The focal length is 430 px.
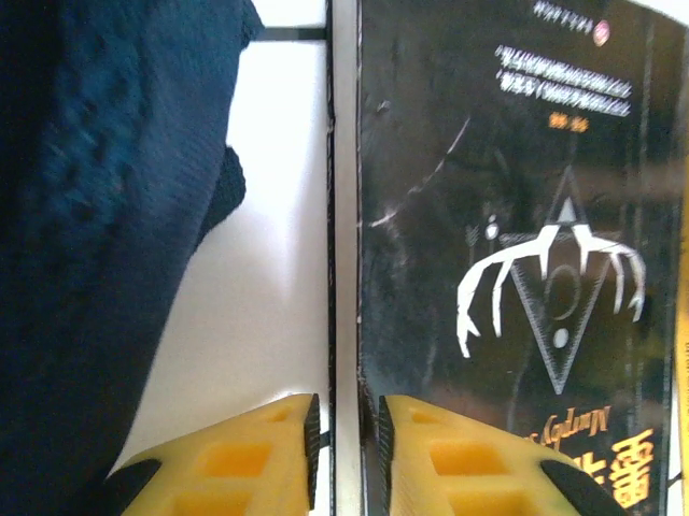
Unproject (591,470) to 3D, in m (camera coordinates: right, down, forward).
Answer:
(0.084, 0.071, 0.142)

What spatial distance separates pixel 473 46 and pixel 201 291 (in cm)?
8.9

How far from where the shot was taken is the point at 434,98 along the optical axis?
0.335 feet

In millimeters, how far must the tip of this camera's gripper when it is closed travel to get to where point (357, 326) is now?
20

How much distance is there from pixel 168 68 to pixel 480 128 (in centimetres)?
7.5

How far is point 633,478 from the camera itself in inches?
6.11

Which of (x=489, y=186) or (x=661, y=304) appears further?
(x=661, y=304)

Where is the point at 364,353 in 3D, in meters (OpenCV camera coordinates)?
(0.005, 0.021, 0.095)

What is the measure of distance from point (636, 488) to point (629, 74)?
0.483 feet

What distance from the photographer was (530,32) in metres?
0.114

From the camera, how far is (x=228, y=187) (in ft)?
0.293

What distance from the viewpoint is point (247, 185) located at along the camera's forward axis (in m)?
0.096

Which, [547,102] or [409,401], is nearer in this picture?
[409,401]

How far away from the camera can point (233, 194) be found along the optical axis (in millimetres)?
91

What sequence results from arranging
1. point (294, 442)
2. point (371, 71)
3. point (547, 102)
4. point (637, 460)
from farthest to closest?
point (637, 460), point (547, 102), point (371, 71), point (294, 442)

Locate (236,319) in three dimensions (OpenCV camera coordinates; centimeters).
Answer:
(-2.4, 1.4, 9.7)

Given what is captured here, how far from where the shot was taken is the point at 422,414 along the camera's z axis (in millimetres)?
80

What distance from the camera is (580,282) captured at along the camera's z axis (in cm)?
13.3

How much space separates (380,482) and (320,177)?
0.239 feet

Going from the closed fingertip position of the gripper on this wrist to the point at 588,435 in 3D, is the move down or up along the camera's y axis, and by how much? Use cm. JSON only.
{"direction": "down", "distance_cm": 2.4}

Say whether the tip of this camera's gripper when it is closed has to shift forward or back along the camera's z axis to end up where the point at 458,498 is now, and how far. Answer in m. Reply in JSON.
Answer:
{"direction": "back", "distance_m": 0.036}

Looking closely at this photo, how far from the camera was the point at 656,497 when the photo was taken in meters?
0.166

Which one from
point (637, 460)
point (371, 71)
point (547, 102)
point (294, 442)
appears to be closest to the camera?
point (294, 442)

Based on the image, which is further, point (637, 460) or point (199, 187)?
point (637, 460)

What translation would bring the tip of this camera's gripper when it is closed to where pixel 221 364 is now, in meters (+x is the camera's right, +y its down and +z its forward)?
(-0.029, -0.011, 0.002)
